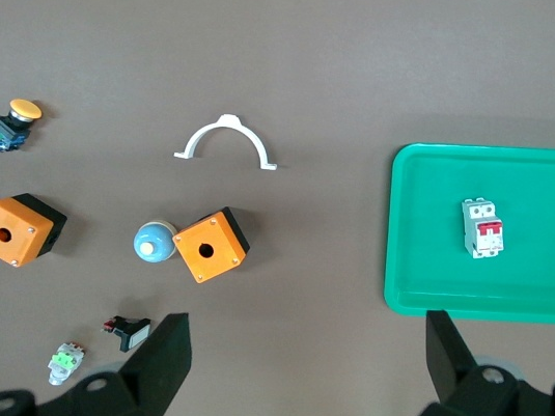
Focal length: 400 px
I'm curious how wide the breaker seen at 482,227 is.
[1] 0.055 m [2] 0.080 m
1
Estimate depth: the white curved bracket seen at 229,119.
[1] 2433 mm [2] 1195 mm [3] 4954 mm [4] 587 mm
4
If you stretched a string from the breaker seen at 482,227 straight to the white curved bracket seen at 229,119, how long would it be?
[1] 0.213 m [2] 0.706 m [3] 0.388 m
3
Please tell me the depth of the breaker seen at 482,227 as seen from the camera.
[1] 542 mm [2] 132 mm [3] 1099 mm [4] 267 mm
1
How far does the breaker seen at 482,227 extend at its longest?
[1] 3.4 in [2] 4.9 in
1
